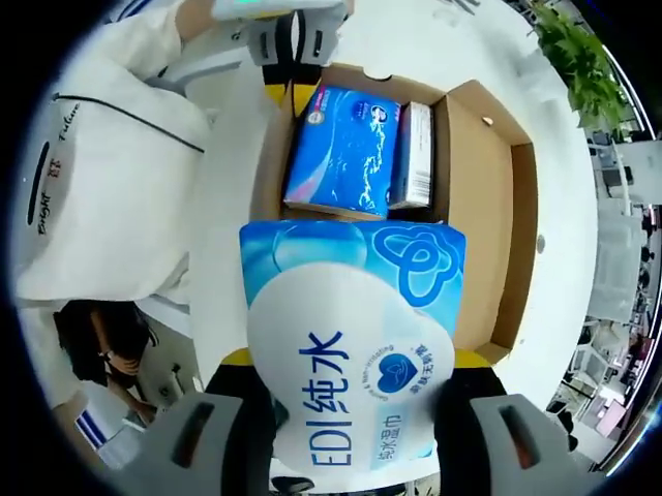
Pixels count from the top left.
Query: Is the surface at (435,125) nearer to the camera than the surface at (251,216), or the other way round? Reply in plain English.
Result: Looking at the surface at (251,216) and the surface at (435,125), what sits nearer the lens is the surface at (435,125).
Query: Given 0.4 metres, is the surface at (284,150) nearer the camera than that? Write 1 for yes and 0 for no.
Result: 1
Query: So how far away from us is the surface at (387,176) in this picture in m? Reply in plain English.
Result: From where the picture was taken, the surface at (387,176) is about 0.201 metres away.
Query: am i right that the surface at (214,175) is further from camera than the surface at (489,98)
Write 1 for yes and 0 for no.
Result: 1
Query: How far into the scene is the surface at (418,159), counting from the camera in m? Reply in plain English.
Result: The estimated depth of the surface at (418,159) from the camera is 0.194 metres.
